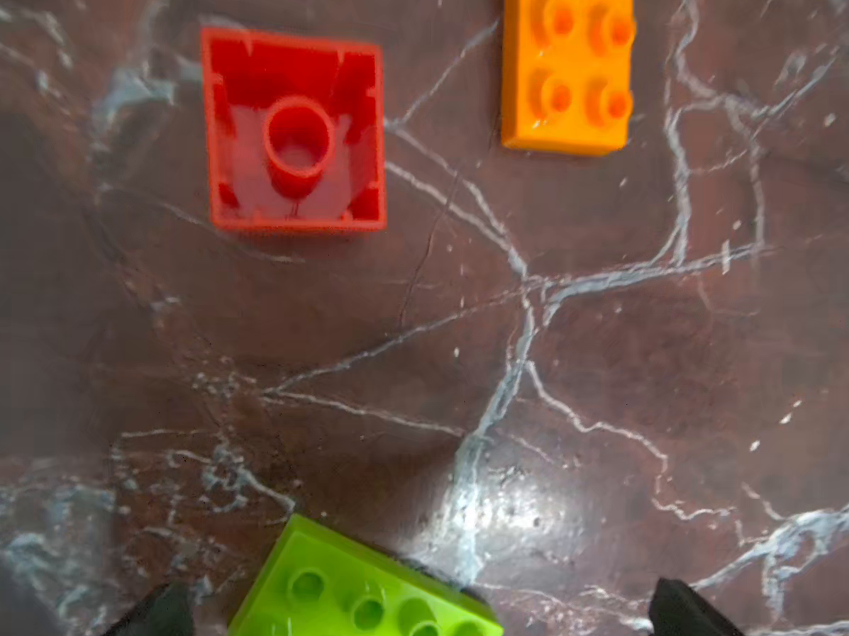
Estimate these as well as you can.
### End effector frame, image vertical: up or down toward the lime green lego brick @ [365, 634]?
Down

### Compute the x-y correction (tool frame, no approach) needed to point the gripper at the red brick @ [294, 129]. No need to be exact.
2 cm to the left, 8 cm up

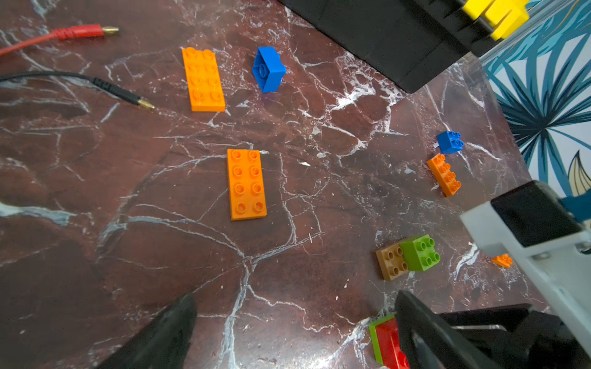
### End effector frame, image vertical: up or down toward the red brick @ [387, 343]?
Down

